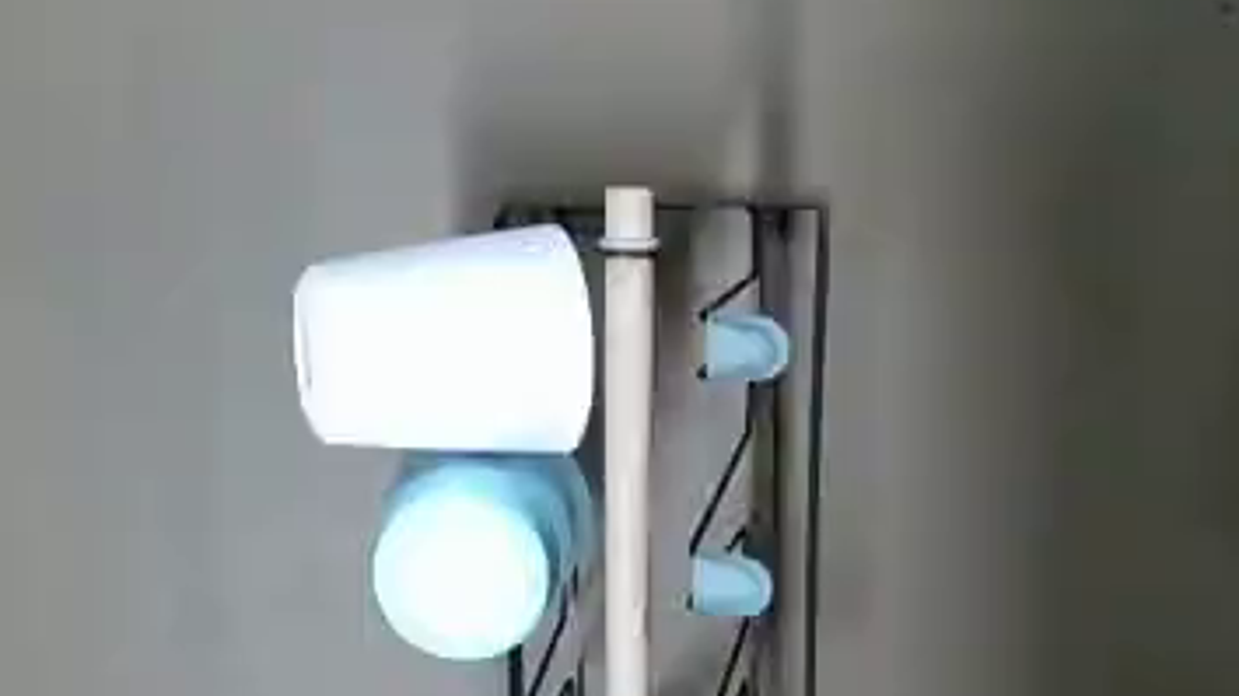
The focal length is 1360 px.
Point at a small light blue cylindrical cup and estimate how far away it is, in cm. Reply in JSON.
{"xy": [484, 536], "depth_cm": 42.2}
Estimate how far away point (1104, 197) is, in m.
0.540
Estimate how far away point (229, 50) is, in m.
0.553
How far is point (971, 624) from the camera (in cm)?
58.3
